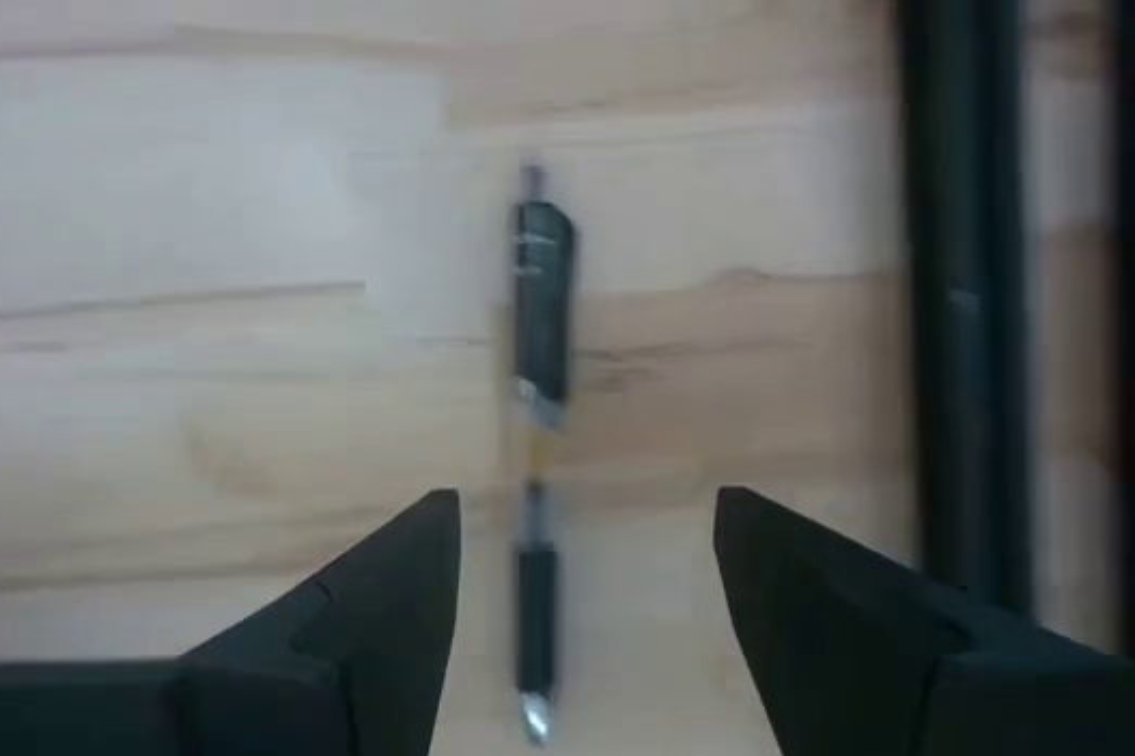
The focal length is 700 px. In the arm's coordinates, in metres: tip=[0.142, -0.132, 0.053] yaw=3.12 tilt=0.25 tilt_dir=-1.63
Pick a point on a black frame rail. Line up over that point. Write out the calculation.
Black frame rail: pixel (961, 302)
Spot straight below the gripper: (559, 434)
Error right in the picture ≈ 0.096 m
Error up in the picture ≈ 0.034 m
Picture right, in the arm's axes = (cos(yaw), sin(yaw)) = (cos(3.12), sin(3.12)) = (-1.000, 0.022)
Picture up, in the arm's axes = (-sin(yaw), cos(yaw)) = (-0.022, -1.000)
Move = error right × picture right + error up × picture up = 0.096 × (-1.000, 0.022) + 0.034 × (-0.022, -1.000) = (-0.097, -0.032) m
Goal = tip + move = (0.142, -0.132) + (-0.097, -0.032) = (0.045, -0.164) m
Distance to move = √((-0.097)² + (-0.032)²) = 0.102 m
Lined up already (within 0.02 m)? 0.102 ≥ 0.02, so no
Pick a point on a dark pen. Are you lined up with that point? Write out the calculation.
Dark pen: pixel (537, 326)
Spot straight below the gripper: (559, 434)
Error right in the picture ≈ -0.006 m
Error up in the picture ≈ 0.028 m
Picture right, in the arm's axes = (cos(yaw), sin(yaw)) = (cos(3.12), sin(3.12)) = (-1.000, 0.022)
Picture up, in the arm's axes = (-sin(yaw), cos(yaw)) = (-0.022, -1.000)
Move = error right × picture right + error up × picture up = -0.006 × (-1.000, 0.022) + 0.028 × (-0.022, -1.000) = (0.005, -0.028) m
Goal = tip + move = (0.142, -0.132) + (0.005, -0.028) = (0.147, -0.160) m
Distance to move = √(0.005² + (-0.028)²) = 0.028 m
Lined up (within 0.02 m)? 0.028 ≥ 0.02, so no
